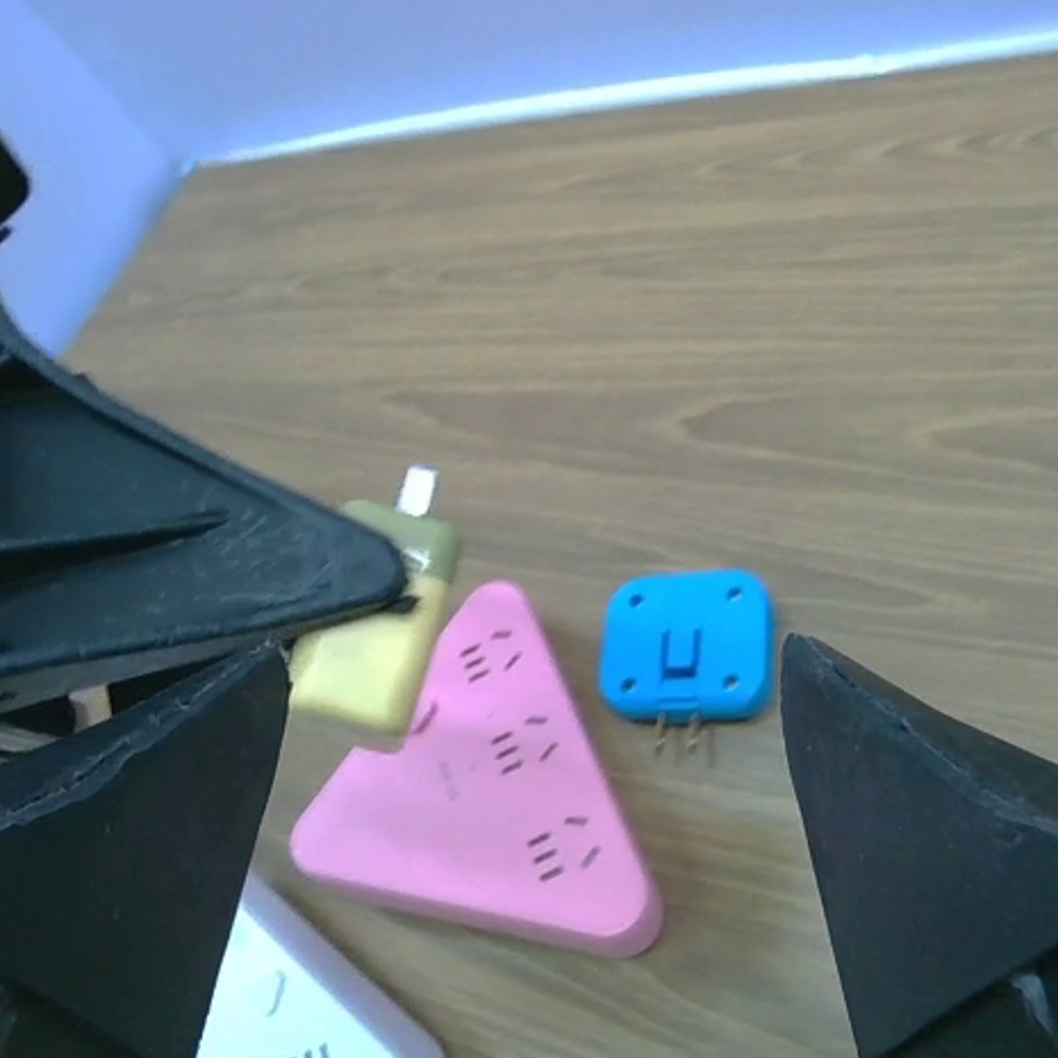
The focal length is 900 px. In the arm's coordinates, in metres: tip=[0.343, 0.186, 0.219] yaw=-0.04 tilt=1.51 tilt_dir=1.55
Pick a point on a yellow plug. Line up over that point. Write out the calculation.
Yellow plug: pixel (358, 672)
Spot straight below the gripper: (786, 926)
Offset right in the picture ≈ -0.038 m
Offset up in the picture ≈ 0.009 m
Picture right, in the arm's axes = (cos(yaw), sin(yaw)) = (cos(-0.04), sin(-0.04)) = (0.999, -0.040)
Picture up, in the arm's axes = (-sin(yaw), cos(yaw)) = (0.040, 0.999)
Move = offset right × picture right + offset up × picture up = -0.038 × (0.999, -0.040) + 0.009 × (0.040, 0.999) = (-0.038, 0.011) m
New position = tip + move = (0.343, 0.186) + (-0.038, 0.011) = (0.305, 0.197) m
Length of the move = √((-0.038)² + 0.011²) = 0.040 m
Lined up already (within 0.02 m)? 0.040 ≥ 0.02, so no
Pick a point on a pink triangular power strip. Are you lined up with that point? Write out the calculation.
Pink triangular power strip: pixel (490, 824)
Spot straight below the gripper: (786, 926)
Offset right in the picture ≈ -0.089 m
Offset up in the picture ≈ 0.034 m
Picture right, in the arm's axes = (cos(yaw), sin(yaw)) = (cos(-0.04), sin(-0.04)) = (0.999, -0.040)
Picture up, in the arm's axes = (-sin(yaw), cos(yaw)) = (0.040, 0.999)
Move = offset right × picture right + offset up × picture up = -0.089 × (0.999, -0.040) + 0.034 × (0.040, 0.999) = (-0.088, 0.038) m
New position = tip + move = (0.343, 0.186) + (-0.088, 0.038) = (0.255, 0.224) m
Length of the move = √((-0.088)² + 0.038²) = 0.096 m
Lined up (within 0.02 m)? 0.096 ≥ 0.02, so no
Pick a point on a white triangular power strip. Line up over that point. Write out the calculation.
White triangular power strip: pixel (296, 1018)
Spot straight below the gripper: (786, 926)
Offset right in the picture ≈ -0.163 m
Offset up in the picture ≈ -0.022 m
Picture right, in the arm's axes = (cos(yaw), sin(yaw)) = (cos(-0.04), sin(-0.04)) = (0.999, -0.040)
Picture up, in the arm's axes = (-sin(yaw), cos(yaw)) = (0.040, 0.999)
Move = offset right × picture right + offset up × picture up = -0.163 × (0.999, -0.040) + (-0.022) × (0.040, 0.999) = (-0.164, -0.015) m
New position = tip + move = (0.343, 0.186) + (-0.164, -0.015) = (0.179, 0.171) m
Length of the move = √((-0.164)² + (-0.015)²) = 0.165 m
Lined up already (within 0.02 m)? 0.165 ≥ 0.02, so no
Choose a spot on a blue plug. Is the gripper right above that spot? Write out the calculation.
Blue plug: pixel (685, 633)
Spot straight below the gripper: (786, 926)
Offset right in the picture ≈ -0.018 m
Offset up in the picture ≈ 0.102 m
Picture right, in the arm's axes = (cos(yaw), sin(yaw)) = (cos(-0.04), sin(-0.04)) = (0.999, -0.040)
Picture up, in the arm's axes = (-sin(yaw), cos(yaw)) = (0.040, 0.999)
Move = offset right × picture right + offset up × picture up = -0.018 × (0.999, -0.040) + 0.102 × (0.040, 0.999) = (-0.014, 0.103) m
New position = tip + move = (0.343, 0.186) + (-0.014, 0.103) = (0.329, 0.289) m
Length of the move = √((-0.014)² + 0.103²) = 0.104 m
Lined up (within 0.02 m)? 0.104 ≥ 0.02, so no
